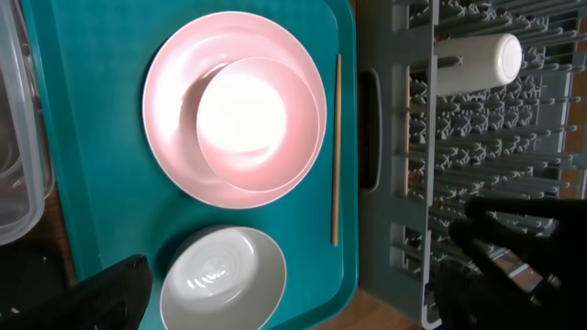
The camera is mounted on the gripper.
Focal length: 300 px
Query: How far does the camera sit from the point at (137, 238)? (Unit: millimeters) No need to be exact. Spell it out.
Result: Two hundred seventy-one millimetres.
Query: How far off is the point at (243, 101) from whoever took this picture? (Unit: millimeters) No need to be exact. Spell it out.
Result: Two hundred ninety-eight millimetres.
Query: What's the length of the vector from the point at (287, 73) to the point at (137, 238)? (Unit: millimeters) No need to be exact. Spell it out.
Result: Two hundred six millimetres.
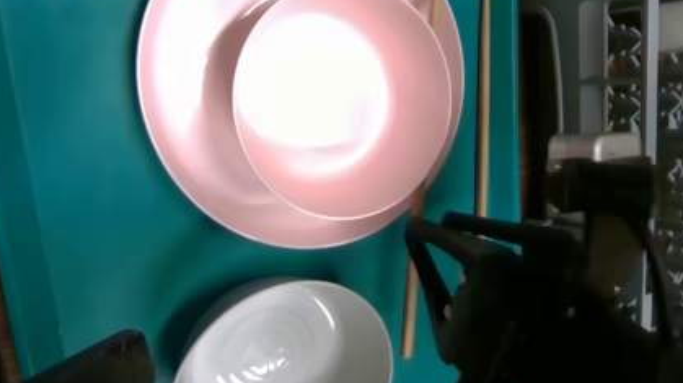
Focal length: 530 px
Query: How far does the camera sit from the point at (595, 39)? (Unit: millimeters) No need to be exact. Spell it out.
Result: Three hundred eighteen millimetres.
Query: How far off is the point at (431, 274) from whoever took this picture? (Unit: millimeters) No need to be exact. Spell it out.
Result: Two hundred eighty-six millimetres.
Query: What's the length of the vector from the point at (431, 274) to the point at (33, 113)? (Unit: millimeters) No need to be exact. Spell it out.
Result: Two hundred seven millimetres.
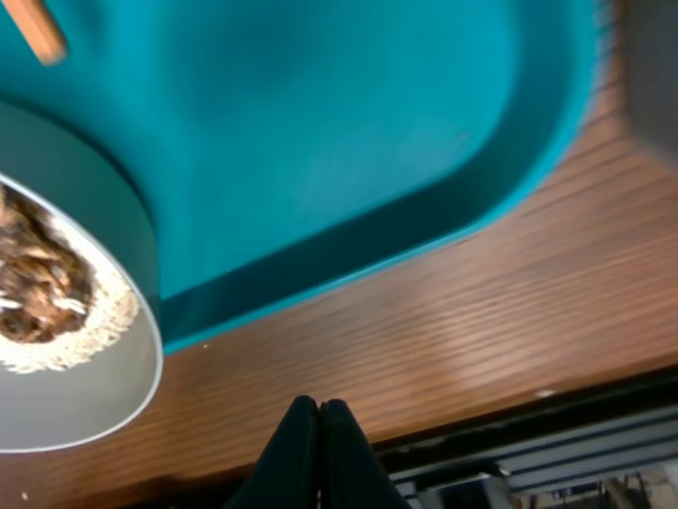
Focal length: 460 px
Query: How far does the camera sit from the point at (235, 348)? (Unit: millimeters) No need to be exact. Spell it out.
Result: One hundred ninety-eight millimetres.
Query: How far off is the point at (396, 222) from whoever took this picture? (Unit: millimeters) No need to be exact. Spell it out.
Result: One hundred fifty-five millimetres.
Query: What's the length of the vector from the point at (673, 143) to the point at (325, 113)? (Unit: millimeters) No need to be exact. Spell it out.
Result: Ninety-five millimetres.
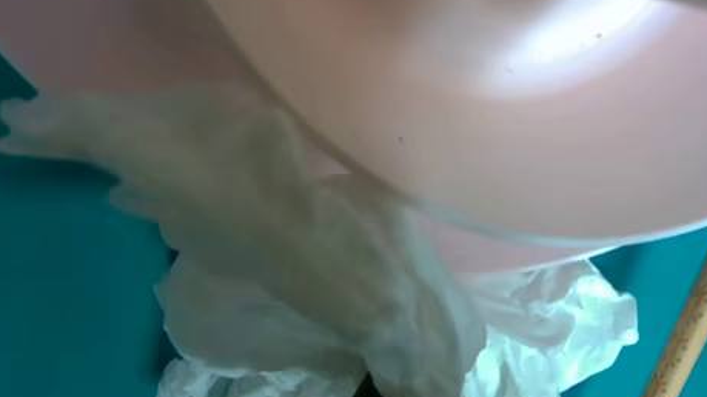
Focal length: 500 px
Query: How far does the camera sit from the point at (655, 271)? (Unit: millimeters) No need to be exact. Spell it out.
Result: One hundred thirty-six millimetres.
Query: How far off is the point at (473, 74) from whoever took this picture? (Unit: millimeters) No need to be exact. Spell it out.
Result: Ninety-nine millimetres.
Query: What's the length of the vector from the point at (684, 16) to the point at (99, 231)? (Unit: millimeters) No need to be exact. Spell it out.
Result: One hundred twenty-nine millimetres.
